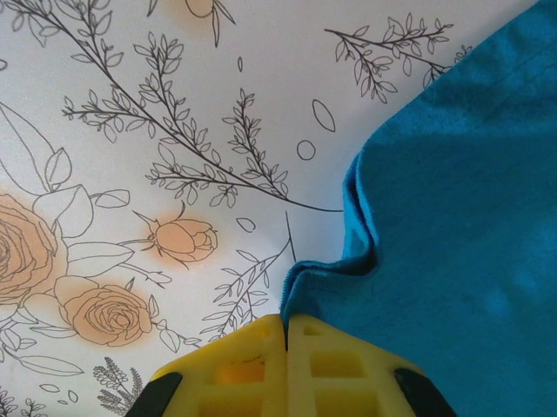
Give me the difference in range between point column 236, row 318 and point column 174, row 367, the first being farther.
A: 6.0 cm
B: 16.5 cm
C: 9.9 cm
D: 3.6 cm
A
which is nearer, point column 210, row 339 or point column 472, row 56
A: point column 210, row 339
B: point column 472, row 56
B
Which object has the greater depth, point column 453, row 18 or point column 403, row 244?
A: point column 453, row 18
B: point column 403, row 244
B
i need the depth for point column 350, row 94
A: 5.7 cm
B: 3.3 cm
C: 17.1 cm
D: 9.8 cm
D
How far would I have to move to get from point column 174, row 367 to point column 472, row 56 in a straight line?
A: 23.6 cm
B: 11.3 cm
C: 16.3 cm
B
